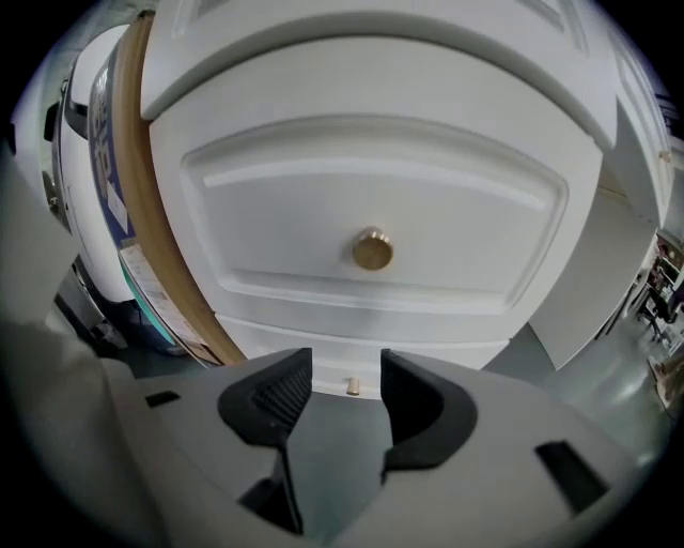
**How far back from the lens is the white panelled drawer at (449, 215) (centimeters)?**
7.8 cm or so.

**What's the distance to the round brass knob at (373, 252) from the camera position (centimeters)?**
Maybe 7.2 cm.

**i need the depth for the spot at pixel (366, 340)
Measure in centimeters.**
The depth is 15.2 cm.

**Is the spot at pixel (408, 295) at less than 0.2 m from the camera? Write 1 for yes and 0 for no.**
1

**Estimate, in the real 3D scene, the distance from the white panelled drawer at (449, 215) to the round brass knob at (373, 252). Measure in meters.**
roughly 0.051 m

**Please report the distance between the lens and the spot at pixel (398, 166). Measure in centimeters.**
It's roughly 6.9 cm from the lens.

